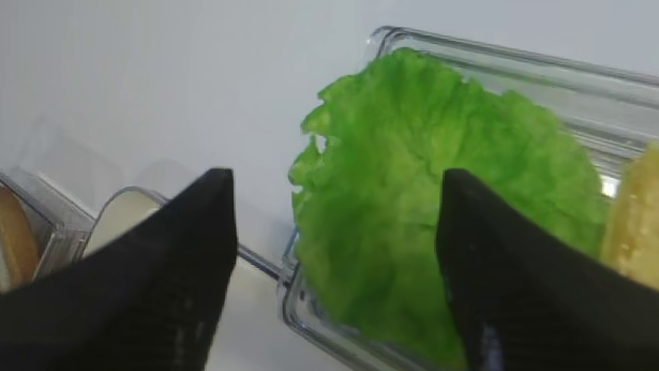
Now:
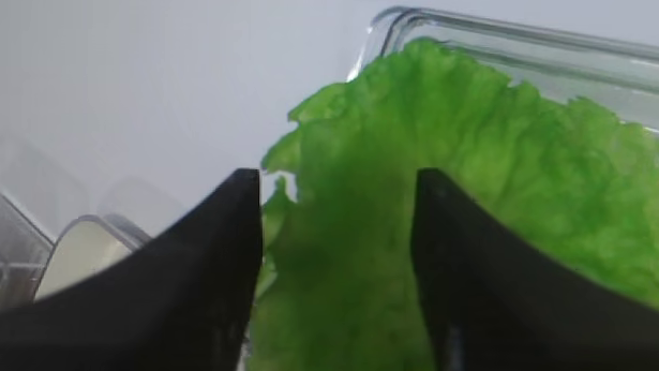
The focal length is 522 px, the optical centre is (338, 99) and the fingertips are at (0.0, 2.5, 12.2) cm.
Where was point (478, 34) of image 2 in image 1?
[441, 46]
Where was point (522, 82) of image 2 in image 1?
[471, 78]
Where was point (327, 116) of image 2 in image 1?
[344, 95]
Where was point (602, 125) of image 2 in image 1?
[524, 108]
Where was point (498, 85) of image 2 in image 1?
[455, 80]
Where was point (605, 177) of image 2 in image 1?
[525, 142]
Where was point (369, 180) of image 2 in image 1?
[372, 136]
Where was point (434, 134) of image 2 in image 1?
[412, 112]
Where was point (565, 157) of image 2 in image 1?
[499, 128]
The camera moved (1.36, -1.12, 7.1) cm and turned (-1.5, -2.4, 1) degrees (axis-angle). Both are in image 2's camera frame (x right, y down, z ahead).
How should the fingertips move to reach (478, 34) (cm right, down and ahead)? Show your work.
In image 1: (441, 46)
Lens distortion: small, but the point shifts too little to triangulate reliably
Depth: about 14.5 cm
Right of the camera = (x - centre x) * depth / focal length = (478 - 338) * 14.5 / 522 = 3.9 cm
Down from the camera = (y - centre y) * depth / focal length = (34 - 99) * 14.5 / 522 = -1.8 cm
Offset = (right, down, depth) - fingertips = (3.9, -1.8, 14.5) - (0.0, 2.5, 12.2) = (3.9, -4.3, 2.3) cm
Between the fingers? no
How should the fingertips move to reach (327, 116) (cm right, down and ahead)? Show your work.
In image 1: (344, 95)
Lens distortion: small
With the camera's turn undone = (344, 95) rotated by (1.5, 2.4, -1) degrees = (366, 81)
Parallax in x = 366 - 327 = 39 px
Pixels from centre = 366 - 338 = 28 px
Depth = (focal length * move right - pixels from centre * move ahead) / parallax = (522 * 1.36 - 28 * 7.1) / 39 = (709.92 - 198.8) / 39 = 511.12 / 39 = 13.1 cm
Right of the camera = (x - centre x) * depth / focal length = (327 - 338) * 13.1 / 522 = -0.3 cm
Down from the camera = (y - centre y) * depth / focal length = (116 - 99) * 13.1 / 522 = 0.4 cm
Offset = (right, down, depth) - fingertips = (-0.3, 0.4, 13.1) - (0.0, 2.5, 12.2) = (-0.3, -2.1, 0.9) cm
Between the fingers? no
